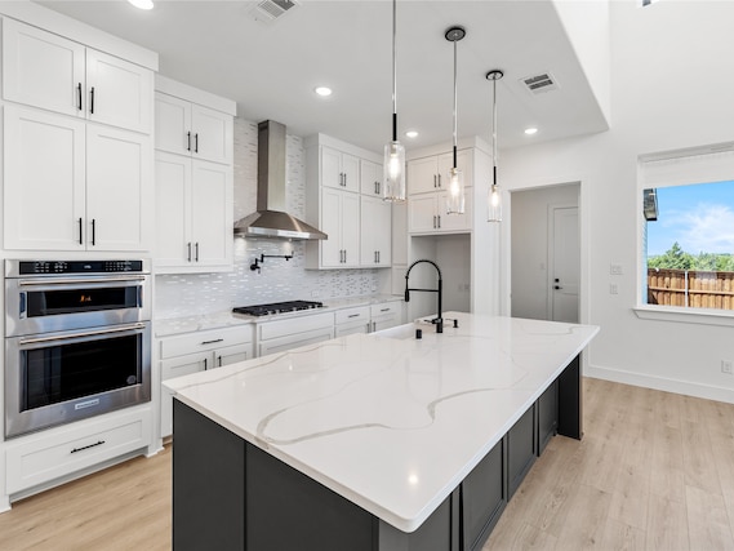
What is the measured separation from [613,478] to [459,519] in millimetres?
1497

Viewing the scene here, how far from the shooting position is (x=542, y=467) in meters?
2.37

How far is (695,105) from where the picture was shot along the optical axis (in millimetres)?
3417

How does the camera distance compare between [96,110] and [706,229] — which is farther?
[706,229]

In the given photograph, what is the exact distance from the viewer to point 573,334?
7.57 ft

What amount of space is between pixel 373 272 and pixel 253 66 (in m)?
3.14

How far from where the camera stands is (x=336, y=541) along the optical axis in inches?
36.8

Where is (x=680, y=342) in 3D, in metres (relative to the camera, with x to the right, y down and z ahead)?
(3.13, 0.67, 3.59)

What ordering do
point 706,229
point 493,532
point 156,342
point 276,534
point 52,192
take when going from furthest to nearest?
point 706,229 > point 156,342 > point 52,192 > point 493,532 > point 276,534

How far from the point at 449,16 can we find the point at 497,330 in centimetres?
193

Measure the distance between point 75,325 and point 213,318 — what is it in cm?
111

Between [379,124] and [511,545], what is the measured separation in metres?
3.58

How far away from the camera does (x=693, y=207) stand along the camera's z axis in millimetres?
3647

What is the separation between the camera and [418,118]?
12.0 ft

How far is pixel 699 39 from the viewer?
3387mm

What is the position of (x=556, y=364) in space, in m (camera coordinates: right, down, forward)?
(0.86, 0.40, 1.66)

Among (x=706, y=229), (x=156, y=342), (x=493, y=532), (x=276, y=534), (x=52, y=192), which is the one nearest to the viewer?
(x=276, y=534)

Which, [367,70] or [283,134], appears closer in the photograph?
[367,70]

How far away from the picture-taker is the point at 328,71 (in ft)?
9.12

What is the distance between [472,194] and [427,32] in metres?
2.15

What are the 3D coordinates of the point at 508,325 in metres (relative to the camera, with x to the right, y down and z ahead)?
(1.02, 0.36, 2.63)

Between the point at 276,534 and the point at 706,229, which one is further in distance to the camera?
the point at 706,229

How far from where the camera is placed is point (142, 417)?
8.35ft
